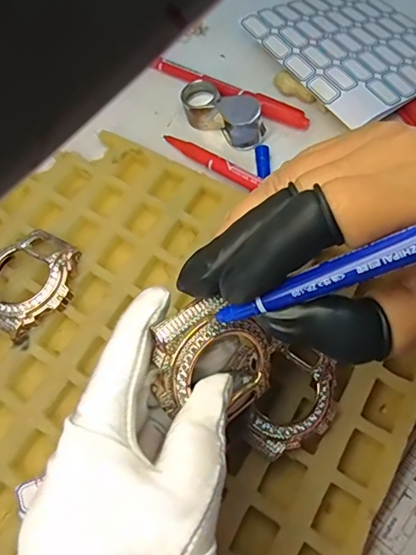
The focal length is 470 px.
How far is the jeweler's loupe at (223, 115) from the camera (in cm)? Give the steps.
Opposite edges: (180, 99), (266, 131)
Physical span ≈ 5.8 cm
Span in pixels = √((266 − 180)² + (131 − 99)²) = 92 px
Distance from the camera = focal length × physical span ÷ span in pixels = 470 × 5.8 ÷ 92 = 29.6 cm
